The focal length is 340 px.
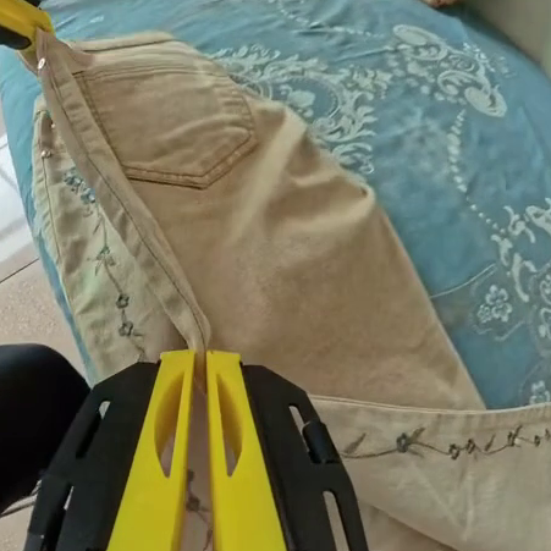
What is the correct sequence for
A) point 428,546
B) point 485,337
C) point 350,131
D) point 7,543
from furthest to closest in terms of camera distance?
point 7,543 → point 350,131 → point 485,337 → point 428,546

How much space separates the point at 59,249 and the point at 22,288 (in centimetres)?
95.5

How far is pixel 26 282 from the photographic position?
1.04m

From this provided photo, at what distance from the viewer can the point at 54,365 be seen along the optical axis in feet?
1.06

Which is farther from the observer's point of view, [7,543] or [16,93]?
[7,543]

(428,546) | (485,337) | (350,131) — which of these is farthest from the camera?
(350,131)

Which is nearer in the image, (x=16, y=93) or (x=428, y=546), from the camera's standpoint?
(x=428, y=546)

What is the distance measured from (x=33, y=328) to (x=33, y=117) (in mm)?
815

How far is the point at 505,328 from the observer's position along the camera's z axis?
0.41 metres

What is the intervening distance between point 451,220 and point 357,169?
0.15m

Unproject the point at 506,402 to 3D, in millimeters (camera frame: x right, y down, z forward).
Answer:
(303, 137, 373)

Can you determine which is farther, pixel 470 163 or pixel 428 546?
pixel 470 163

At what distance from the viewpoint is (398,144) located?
51.5 centimetres

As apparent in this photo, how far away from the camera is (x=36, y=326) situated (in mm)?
983

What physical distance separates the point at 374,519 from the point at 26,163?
2.173 feet

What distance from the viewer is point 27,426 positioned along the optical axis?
0.875 feet

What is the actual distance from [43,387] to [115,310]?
12.4cm

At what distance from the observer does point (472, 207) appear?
488 millimetres

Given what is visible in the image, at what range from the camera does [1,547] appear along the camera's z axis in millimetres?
653

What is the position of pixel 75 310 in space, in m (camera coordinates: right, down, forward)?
(-0.209, 0.029, 0.319)

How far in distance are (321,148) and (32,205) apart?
39.9 centimetres

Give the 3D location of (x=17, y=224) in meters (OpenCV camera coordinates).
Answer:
(-1.011, -0.268, 1.142)

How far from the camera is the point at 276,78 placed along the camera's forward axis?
0.53 m
